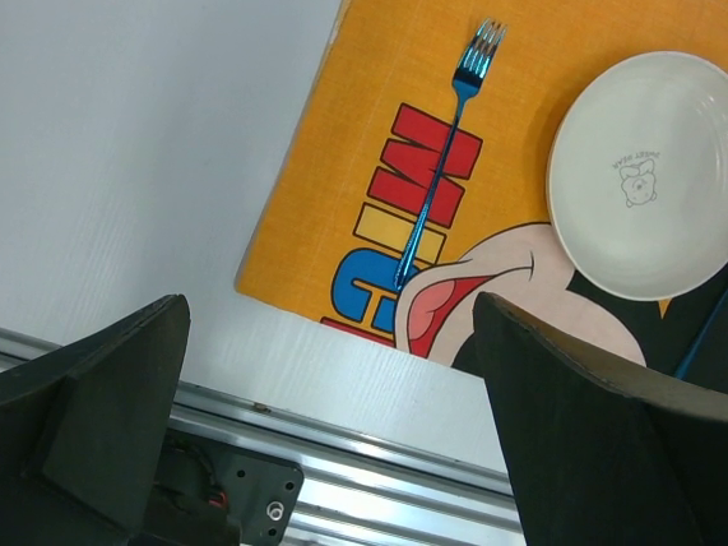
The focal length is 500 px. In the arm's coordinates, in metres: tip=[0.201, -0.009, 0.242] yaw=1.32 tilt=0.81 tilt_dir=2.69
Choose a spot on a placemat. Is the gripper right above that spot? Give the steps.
Placemat: at (584, 0)
Spot straight below the gripper: (273, 242)
Error right in the image ≈ 0.252 m
Error up in the image ≈ 0.189 m
Image right, in the arm's axes = (cos(yaw), sin(yaw)) = (cos(1.32), sin(1.32)) = (0.248, 0.969)
Image up, in the arm's axes = (-sin(yaw), cos(yaw)) = (-0.969, 0.248)
Move = error right × image right + error up × image up = 0.252 × (0.248, 0.969) + 0.189 × (-0.969, 0.248) = (-0.121, 0.291) m
Target = tip + move = (0.201, -0.009) + (-0.121, 0.291) = (0.080, 0.282) m
Length of the move = √((-0.121)² + 0.291²) = 0.315 m
Lined up (within 0.02 m)? 0.315 ≥ 0.02, so no
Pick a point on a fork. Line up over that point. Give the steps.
Fork: at (471, 70)
Spot straight below the gripper: (273, 242)
Error right in the image ≈ 0.155 m
Error up in the image ≈ 0.131 m
Image right, in the arm's axes = (cos(yaw), sin(yaw)) = (cos(1.32), sin(1.32)) = (0.248, 0.969)
Image up, in the arm's axes = (-sin(yaw), cos(yaw)) = (-0.969, 0.248)
Move = error right × image right + error up × image up = 0.155 × (0.248, 0.969) + 0.131 × (-0.969, 0.248) = (-0.088, 0.183) m
Target = tip + move = (0.201, -0.009) + (-0.088, 0.183) = (0.113, 0.174) m
Length of the move = √((-0.088)² + 0.183²) = 0.203 m
Lined up already (within 0.02 m)? 0.203 ≥ 0.02, so no
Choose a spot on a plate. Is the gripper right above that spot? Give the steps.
Plate: at (635, 183)
Spot straight below the gripper: (273, 242)
Error right in the image ≈ 0.307 m
Error up in the image ≈ 0.044 m
Image right, in the arm's axes = (cos(yaw), sin(yaw)) = (cos(1.32), sin(1.32)) = (0.248, 0.969)
Image up, in the arm's axes = (-sin(yaw), cos(yaw)) = (-0.969, 0.248)
Move = error right × image right + error up × image up = 0.307 × (0.248, 0.969) + 0.044 × (-0.969, 0.248) = (0.034, 0.308) m
Target = tip + move = (0.201, -0.009) + (0.034, 0.308) = (0.235, 0.299) m
Length of the move = √(0.034² + 0.308²) = 0.310 m
Lined up (within 0.02 m)? 0.310 ≥ 0.02, so no
